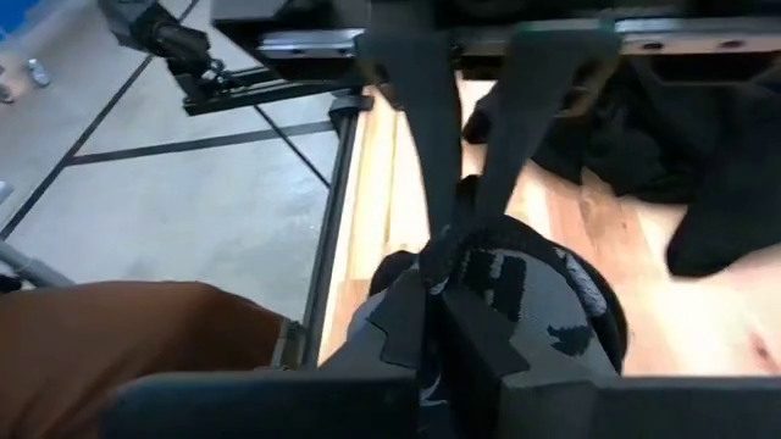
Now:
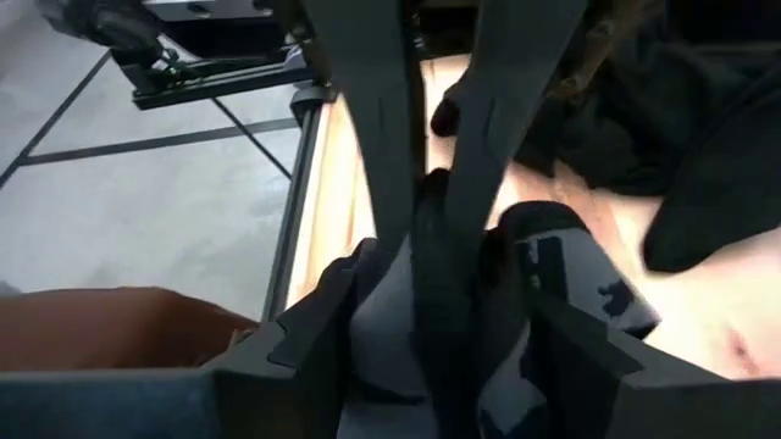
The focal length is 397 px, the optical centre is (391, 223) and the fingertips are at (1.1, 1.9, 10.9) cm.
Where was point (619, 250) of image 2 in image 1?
[644, 255]
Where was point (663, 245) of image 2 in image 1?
[686, 251]
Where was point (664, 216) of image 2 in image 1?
[687, 223]
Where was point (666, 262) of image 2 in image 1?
[690, 267]
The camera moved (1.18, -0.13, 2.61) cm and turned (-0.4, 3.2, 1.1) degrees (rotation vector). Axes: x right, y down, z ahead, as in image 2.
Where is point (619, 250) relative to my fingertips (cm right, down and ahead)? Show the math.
Same point in image 1: (644, 255)
Lens distortion: small
Without the rotation = (644, 255) rotated by (0.4, -3.2, -1.1) degrees = (614, 247)
Disparity in x = 614 − 619 = -5 px, too small to triangulate
Depth ≈ 30.5 cm
Right of the camera ≈ 17.7 cm
Down from the camera ≈ 2.1 cm
Offset = (right, down, depth) − fingertips = (17.7, 2.1, 30.5) − (1.1, 1.9, 10.9) = (16.6, 0.2, 19.6) cm
Is that point where the fingertips would close? no
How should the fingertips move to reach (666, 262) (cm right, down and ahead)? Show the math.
Same point in image 1: (690, 267)
Lens distortion: small
Without the rotation = (690, 267) rotated by (0.4, -3.2, -1.1) degrees = (657, 257)
Disparity in x = 657 − 666 = -9 px, too small to triangulate
Depth ≈ 28.4 cm
Right of the camera ≈ 20.0 cm
Down from the camera ≈ 2.8 cm
Offset = (right, down, depth) − fingertips = (20.0, 2.8, 28.4) − (1.1, 1.9, 10.9) = (18.9, 0.9, 17.5) cm
Is that point where the fingertips would close? no
